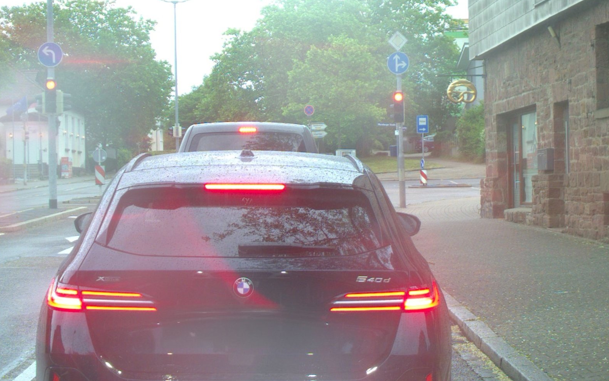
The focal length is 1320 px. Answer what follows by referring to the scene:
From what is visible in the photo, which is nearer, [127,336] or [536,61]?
[127,336]

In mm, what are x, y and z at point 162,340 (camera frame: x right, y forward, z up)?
(-567, 5269, -591)

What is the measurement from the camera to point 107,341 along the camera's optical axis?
5.38 meters

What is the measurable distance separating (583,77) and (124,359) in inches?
631

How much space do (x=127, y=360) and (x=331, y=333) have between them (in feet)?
2.70

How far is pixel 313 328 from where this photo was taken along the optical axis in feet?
17.4

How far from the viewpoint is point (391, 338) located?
17.5ft

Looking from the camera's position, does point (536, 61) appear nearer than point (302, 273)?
No

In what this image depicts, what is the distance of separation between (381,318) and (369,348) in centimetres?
14

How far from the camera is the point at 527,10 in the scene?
75.0 feet

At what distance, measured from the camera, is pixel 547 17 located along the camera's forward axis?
21487mm

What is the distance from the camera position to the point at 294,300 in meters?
5.28

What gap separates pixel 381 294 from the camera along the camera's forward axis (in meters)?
5.32

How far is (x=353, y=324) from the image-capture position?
5320 mm

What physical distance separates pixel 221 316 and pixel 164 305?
233 millimetres

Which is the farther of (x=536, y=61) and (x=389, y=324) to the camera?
(x=536, y=61)

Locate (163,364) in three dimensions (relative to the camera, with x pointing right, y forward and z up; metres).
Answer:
(-0.56, 5.29, -0.69)

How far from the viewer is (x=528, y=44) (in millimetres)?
23917

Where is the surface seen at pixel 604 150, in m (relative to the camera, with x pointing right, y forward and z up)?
(4.37, 19.26, 0.57)

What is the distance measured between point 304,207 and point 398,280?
484mm

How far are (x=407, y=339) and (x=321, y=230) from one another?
551 mm
